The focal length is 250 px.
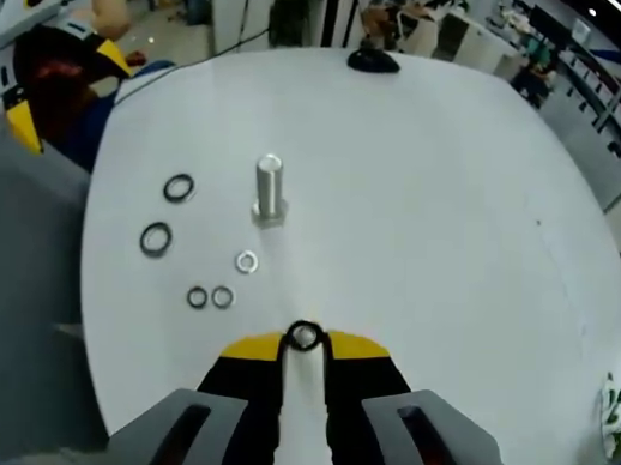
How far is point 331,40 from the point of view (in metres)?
0.614

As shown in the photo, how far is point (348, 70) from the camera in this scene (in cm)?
38.6

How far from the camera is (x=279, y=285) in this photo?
7.84 inches

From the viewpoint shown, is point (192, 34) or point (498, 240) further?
point (192, 34)

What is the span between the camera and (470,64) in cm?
189.5

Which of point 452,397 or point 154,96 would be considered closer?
point 452,397

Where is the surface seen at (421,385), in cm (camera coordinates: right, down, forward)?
(9.4, 12.8, 17.1)

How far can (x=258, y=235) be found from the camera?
0.713ft

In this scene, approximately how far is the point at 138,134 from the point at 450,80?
631 mm

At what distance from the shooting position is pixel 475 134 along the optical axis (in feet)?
1.155

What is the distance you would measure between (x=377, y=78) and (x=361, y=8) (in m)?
1.769

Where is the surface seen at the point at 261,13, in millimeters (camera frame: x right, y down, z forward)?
(-341, -1666, 1385)

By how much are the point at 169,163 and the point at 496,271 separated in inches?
15.21

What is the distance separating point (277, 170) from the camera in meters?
0.169

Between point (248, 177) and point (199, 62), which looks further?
point (199, 62)

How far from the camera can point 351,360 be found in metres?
0.080

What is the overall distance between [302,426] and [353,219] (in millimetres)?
183
